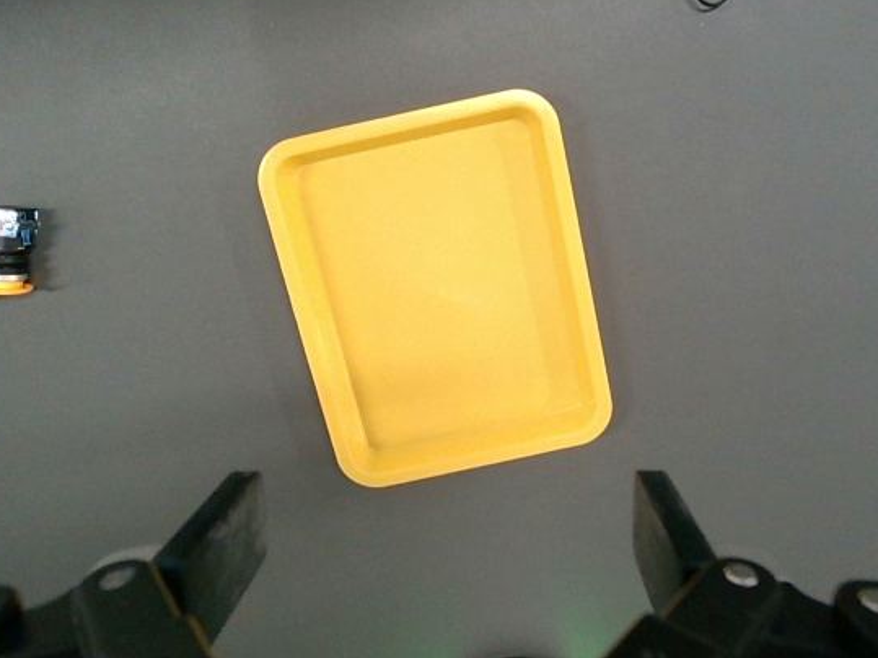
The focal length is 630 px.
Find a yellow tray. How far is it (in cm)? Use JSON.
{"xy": [302, 318], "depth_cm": 57.0}
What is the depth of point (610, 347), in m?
0.611
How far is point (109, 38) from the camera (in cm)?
54.8
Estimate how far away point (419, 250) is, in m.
0.586
